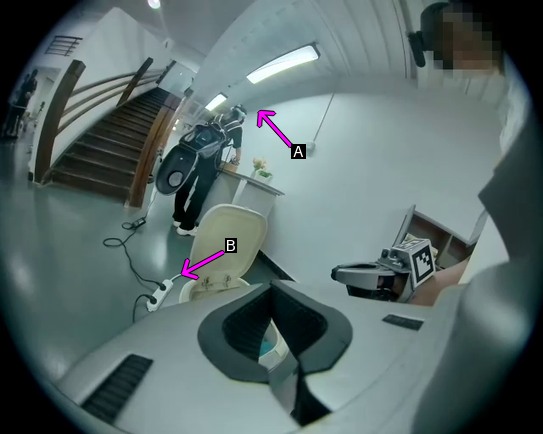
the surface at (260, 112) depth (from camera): 7 feet
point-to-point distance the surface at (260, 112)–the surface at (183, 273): 9 feet
